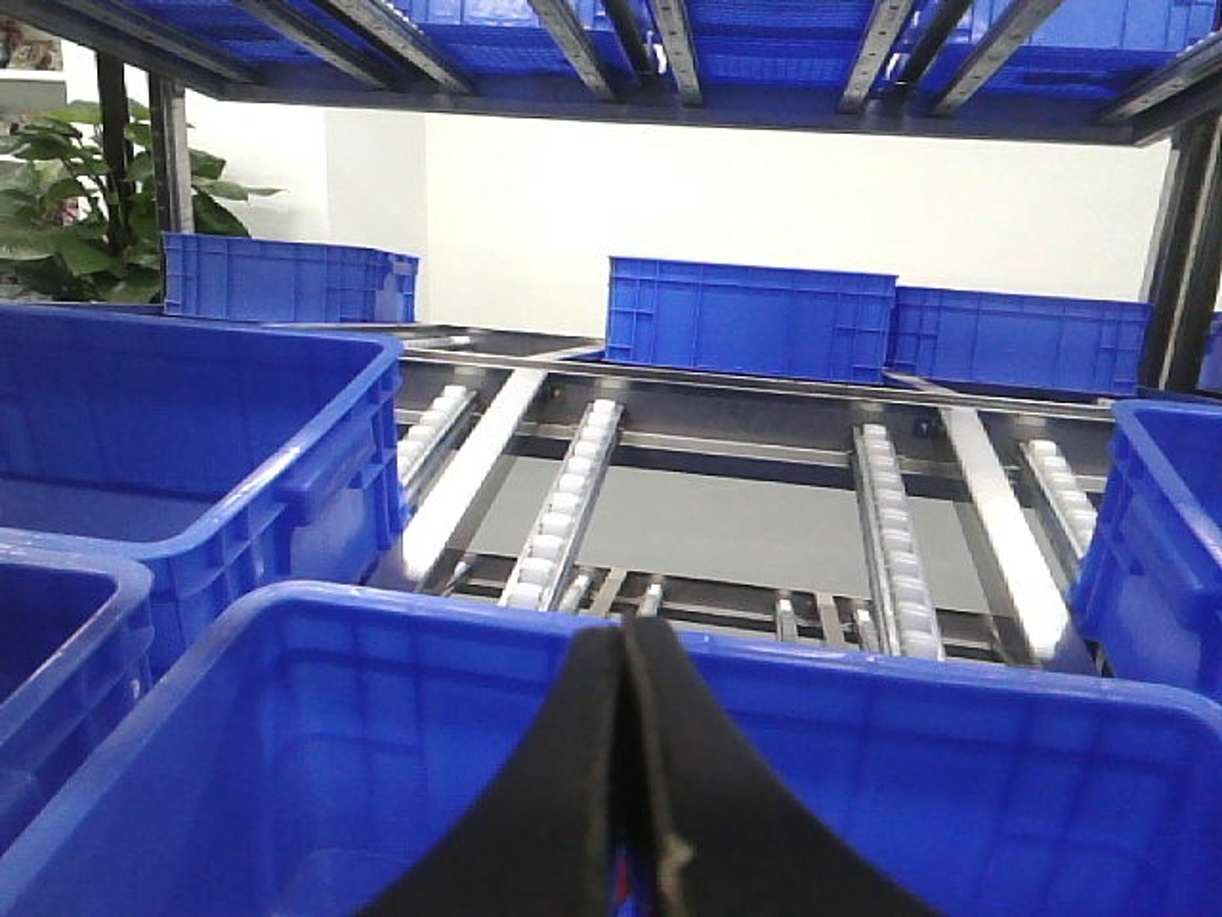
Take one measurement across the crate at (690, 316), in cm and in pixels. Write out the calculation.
Actual size ~ 41.6 cm
Edge pixels: (610, 311), (886, 330)
Size in pixels = sqrt((886 - 610)**2 + (330 - 311)**2) = 277 px
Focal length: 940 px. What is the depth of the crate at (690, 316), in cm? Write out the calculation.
Distance from the camera = focal length * actual size / size in pixels = 940 * 41.6 / 277 = 141.2 cm
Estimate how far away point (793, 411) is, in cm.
107.3
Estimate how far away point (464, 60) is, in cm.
189.7
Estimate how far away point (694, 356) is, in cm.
145.6
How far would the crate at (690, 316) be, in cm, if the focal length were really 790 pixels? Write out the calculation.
Distance from the camera = focal length * actual size / size in pixels = 790 * 41.6 / 277 = 118.6 cm
